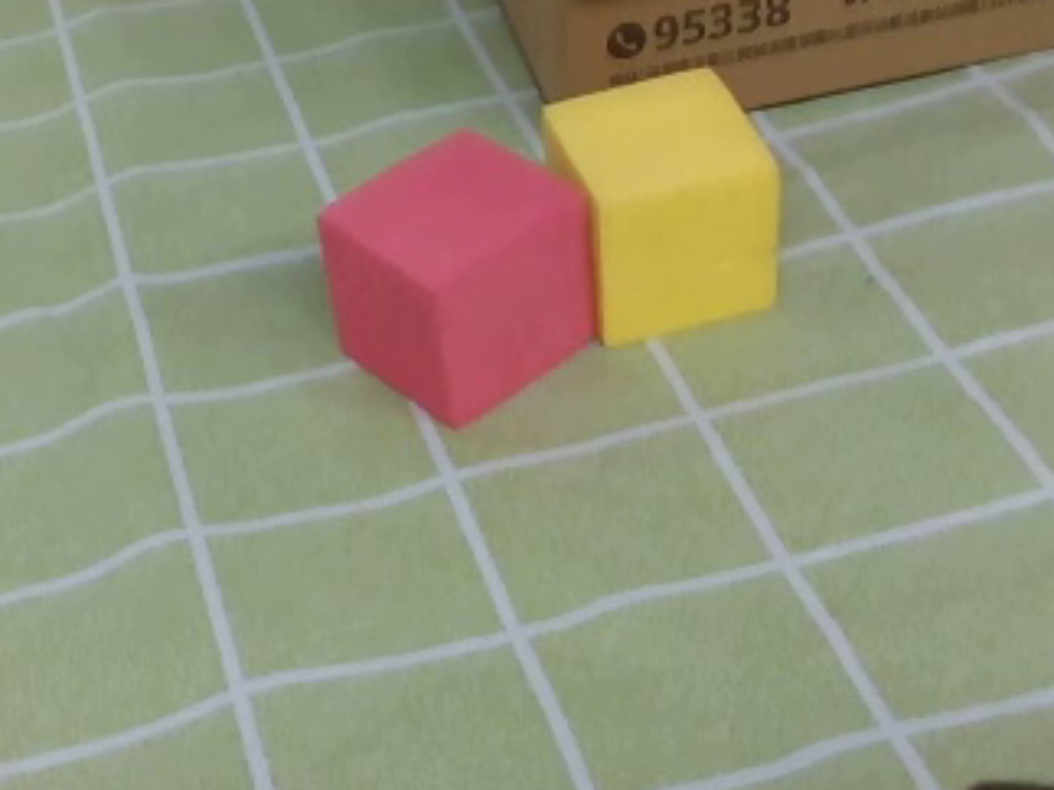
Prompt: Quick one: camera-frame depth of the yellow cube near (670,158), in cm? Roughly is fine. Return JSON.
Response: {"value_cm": 39}

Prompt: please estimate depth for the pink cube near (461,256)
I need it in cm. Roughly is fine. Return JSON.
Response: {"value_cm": 38}

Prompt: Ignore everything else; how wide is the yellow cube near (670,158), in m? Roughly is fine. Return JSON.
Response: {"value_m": 0.04}

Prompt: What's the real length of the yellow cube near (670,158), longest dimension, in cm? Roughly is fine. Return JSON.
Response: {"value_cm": 5}

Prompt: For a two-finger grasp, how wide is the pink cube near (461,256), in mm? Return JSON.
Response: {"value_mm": 60}

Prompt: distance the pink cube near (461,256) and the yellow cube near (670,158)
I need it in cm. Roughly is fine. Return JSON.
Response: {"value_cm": 5}

